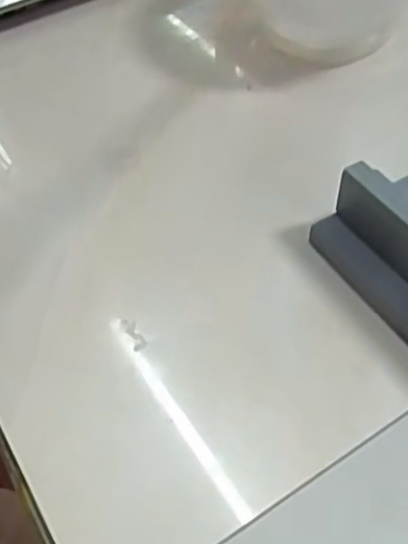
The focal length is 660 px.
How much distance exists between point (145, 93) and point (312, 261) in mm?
144

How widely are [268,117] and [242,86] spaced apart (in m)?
0.03

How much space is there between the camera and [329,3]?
323 millimetres

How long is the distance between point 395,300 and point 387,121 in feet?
0.45

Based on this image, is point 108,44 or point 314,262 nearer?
point 314,262

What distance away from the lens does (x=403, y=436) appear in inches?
9.10

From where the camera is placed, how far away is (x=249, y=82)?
13.76 inches

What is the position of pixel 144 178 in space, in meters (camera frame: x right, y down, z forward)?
(-0.029, -0.046, 0.321)

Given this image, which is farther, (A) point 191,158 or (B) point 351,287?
(A) point 191,158

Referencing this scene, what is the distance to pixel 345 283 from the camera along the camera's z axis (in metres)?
0.27

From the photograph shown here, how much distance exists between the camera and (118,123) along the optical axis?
344mm

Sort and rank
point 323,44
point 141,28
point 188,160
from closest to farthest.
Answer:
point 188,160 → point 323,44 → point 141,28

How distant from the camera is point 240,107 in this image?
1.114 ft

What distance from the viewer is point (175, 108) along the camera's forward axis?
0.34 metres

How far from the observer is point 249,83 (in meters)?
0.35

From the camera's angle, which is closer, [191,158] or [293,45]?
[191,158]

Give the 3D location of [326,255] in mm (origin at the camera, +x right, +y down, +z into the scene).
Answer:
(50, -7, 274)

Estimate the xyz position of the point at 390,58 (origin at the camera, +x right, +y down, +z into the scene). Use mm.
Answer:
(100, -116, 353)

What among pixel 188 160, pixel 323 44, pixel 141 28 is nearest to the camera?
pixel 188 160

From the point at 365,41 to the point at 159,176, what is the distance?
139 millimetres

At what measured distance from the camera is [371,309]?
0.26 metres

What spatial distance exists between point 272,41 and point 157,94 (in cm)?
7.4

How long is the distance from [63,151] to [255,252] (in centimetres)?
12.2
